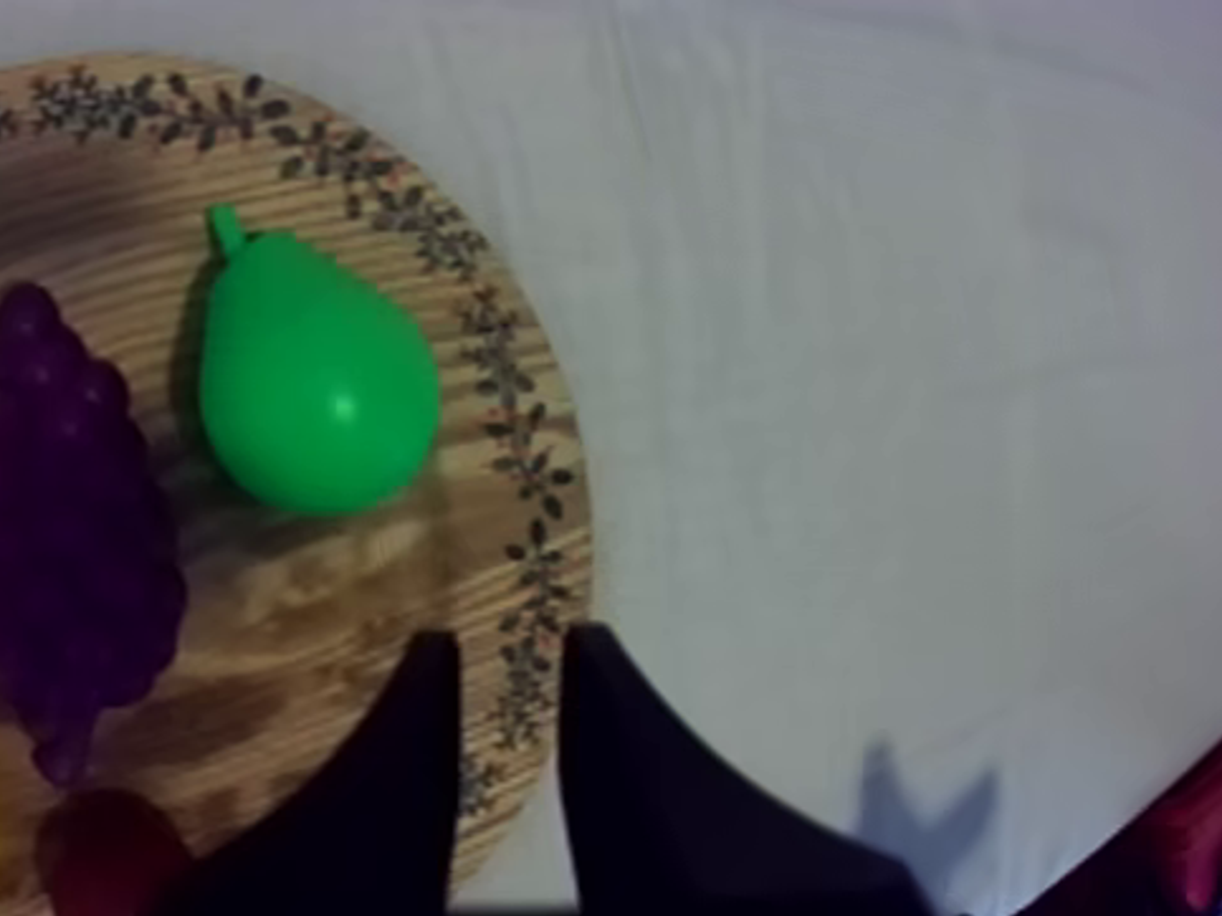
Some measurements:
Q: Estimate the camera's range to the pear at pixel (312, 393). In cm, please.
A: Roughly 26.7 cm from the viewpoint.
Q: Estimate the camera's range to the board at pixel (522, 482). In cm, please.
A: Roughly 35.0 cm from the viewpoint.
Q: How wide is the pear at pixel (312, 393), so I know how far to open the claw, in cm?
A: That'd be about 6.9 cm.
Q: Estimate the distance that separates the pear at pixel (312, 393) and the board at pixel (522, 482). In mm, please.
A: Around 105 mm.
